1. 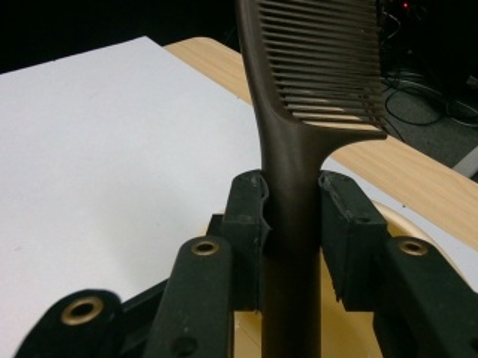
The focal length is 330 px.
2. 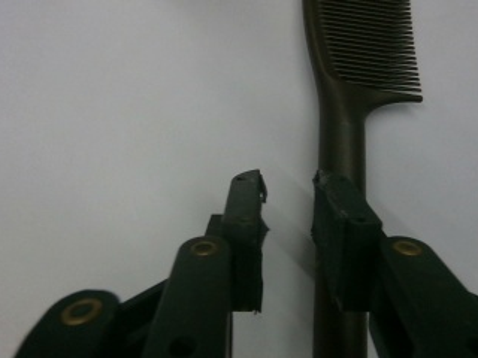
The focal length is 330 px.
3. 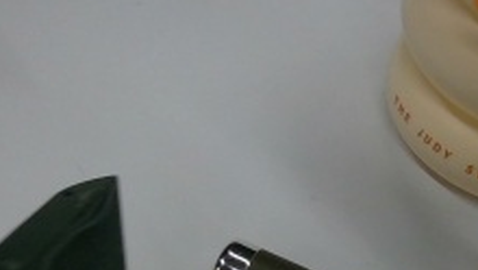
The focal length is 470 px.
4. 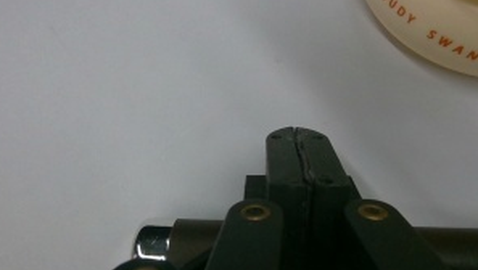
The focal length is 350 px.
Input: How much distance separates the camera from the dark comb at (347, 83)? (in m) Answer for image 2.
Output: 0.133m
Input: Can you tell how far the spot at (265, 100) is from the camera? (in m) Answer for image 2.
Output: 0.143m
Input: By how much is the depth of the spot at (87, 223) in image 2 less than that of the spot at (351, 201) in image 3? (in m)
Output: 0.033m
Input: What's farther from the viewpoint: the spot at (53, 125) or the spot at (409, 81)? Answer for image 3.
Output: The spot at (53, 125)
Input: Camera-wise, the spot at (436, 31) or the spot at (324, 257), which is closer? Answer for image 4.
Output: The spot at (324, 257)
